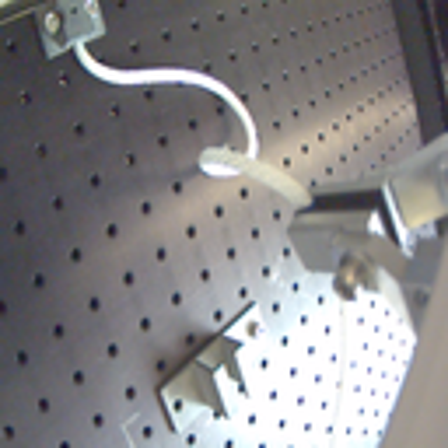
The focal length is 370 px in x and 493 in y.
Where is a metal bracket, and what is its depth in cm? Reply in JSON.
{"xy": [218, 379], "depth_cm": 22.7}
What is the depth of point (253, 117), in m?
0.277
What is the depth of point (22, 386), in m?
0.182
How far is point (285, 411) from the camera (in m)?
0.300
